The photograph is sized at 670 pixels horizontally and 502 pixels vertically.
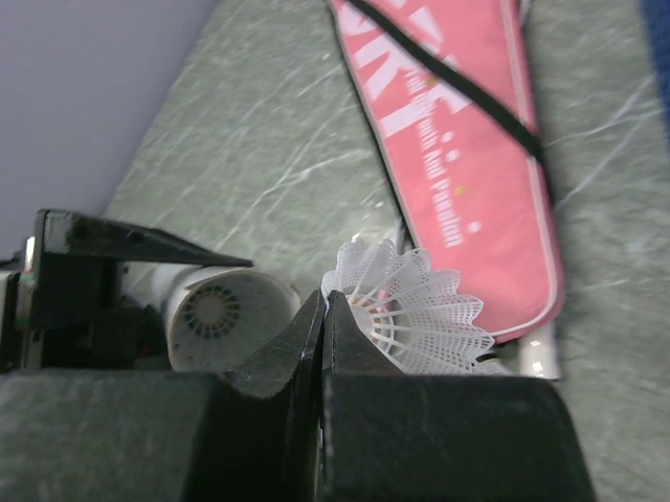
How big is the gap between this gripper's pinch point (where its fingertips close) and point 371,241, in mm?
315

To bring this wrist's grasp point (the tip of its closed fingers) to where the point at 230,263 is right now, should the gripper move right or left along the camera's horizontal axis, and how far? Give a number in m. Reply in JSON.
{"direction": "left", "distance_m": 0.069}

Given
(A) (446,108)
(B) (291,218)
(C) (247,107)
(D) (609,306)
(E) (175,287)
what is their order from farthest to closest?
(C) (247,107)
(B) (291,218)
(A) (446,108)
(D) (609,306)
(E) (175,287)

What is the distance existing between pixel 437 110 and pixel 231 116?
0.35 m

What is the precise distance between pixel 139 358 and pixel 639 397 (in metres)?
0.37

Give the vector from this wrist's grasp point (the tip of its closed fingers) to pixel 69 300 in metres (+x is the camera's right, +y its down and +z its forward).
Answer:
(-0.143, 0.010, 0.072)

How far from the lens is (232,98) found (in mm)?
656

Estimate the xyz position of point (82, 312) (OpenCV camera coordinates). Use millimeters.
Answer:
(-148, 36, 231)

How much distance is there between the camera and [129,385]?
0.03 meters

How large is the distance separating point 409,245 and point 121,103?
0.61 meters

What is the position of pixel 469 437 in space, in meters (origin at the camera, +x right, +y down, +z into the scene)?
(0.009, 0.014, 0.030)

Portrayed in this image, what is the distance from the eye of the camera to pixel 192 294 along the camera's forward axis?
0.23m

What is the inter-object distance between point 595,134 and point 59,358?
0.46m

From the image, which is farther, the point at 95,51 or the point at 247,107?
the point at 95,51

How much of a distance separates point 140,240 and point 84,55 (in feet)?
2.00

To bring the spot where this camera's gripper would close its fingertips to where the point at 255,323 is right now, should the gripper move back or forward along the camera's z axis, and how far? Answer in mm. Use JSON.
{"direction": "forward", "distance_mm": 122}

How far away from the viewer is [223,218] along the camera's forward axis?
0.58 m

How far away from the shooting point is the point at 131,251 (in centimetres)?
23.2

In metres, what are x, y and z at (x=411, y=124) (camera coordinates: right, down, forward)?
(0.075, -0.136, 0.450)

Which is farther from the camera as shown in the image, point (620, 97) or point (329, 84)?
point (329, 84)

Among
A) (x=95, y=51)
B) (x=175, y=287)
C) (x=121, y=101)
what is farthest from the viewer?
(x=121, y=101)

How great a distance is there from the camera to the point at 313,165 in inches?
20.98

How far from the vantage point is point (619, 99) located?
1.244ft

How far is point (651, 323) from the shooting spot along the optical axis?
31.9 cm

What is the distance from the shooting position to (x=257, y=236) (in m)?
0.54

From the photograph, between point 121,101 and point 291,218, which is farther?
point 121,101

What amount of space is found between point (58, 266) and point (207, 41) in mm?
666
